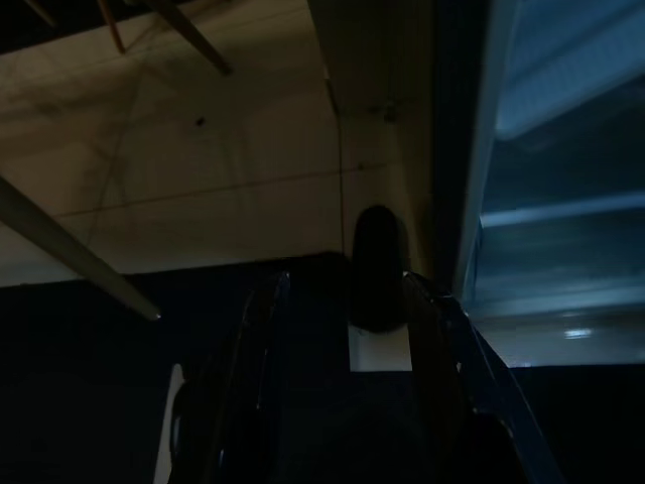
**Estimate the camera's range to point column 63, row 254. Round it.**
About 59 centimeters.

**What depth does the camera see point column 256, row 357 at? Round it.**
About 7 centimeters.

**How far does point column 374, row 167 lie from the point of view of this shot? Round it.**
About 83 centimeters.

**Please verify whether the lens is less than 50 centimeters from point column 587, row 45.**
Yep.

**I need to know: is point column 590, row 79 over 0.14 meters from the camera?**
Yep.

